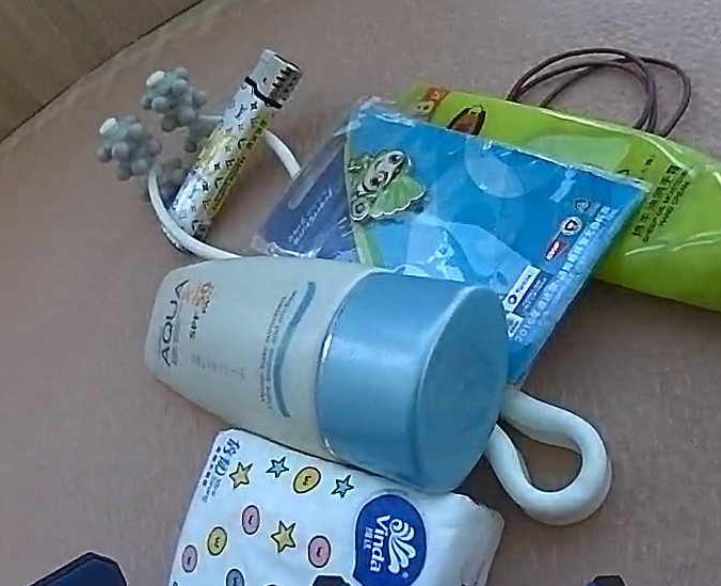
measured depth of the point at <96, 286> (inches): 11.5
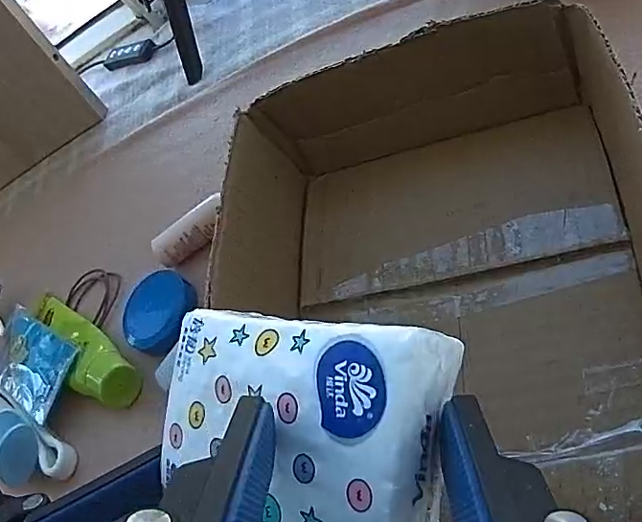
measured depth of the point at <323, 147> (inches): 11.9
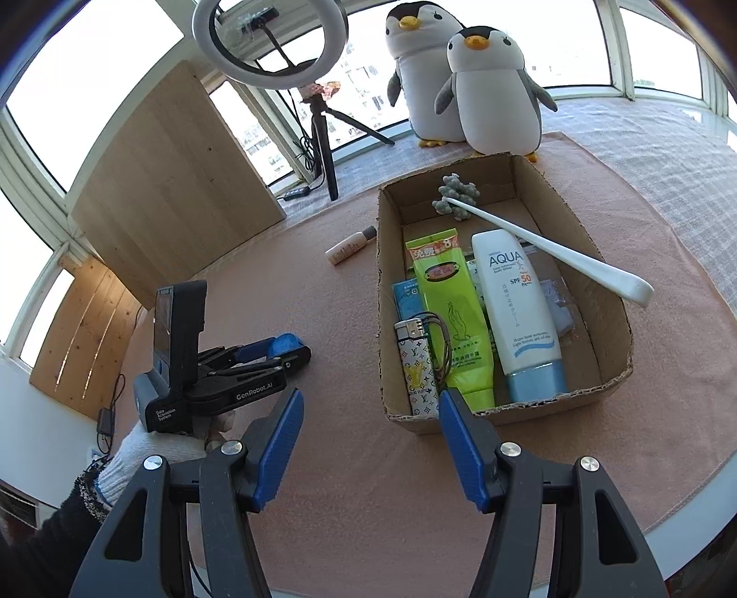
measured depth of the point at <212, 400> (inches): 7.0
